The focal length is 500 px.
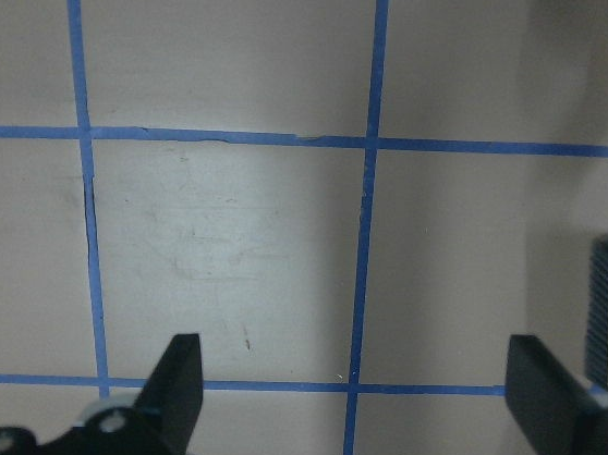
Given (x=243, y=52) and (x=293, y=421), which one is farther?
(x=293, y=421)

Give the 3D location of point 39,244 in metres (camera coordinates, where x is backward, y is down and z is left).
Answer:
(-0.439, 0.014, 0.228)

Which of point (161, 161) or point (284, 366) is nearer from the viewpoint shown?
point (161, 161)

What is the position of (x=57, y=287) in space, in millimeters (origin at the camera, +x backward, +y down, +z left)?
(-448, 53, 217)

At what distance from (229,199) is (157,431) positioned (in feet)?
1.104

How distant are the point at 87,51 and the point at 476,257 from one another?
0.368 m

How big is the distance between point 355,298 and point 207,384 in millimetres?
159

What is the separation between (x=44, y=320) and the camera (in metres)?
0.455

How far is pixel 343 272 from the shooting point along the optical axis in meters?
0.447

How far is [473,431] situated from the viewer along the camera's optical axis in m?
0.485

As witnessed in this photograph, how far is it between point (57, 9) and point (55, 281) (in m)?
0.226

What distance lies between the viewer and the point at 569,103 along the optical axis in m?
0.414

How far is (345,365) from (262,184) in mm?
185

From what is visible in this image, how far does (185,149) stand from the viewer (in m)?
0.420

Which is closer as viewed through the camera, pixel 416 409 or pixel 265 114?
pixel 265 114

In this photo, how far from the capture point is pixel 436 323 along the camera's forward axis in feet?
1.508

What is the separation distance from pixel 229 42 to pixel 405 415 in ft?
1.216

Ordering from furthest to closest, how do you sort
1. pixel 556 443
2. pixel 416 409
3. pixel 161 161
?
pixel 416 409
pixel 161 161
pixel 556 443

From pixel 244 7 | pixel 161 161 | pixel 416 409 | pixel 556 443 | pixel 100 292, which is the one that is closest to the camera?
pixel 556 443

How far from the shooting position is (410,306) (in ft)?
1.496

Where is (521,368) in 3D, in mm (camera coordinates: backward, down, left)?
(-129, 36, -56)

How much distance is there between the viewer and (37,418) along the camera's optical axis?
47.7 cm

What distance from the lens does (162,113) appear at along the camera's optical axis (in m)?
0.412
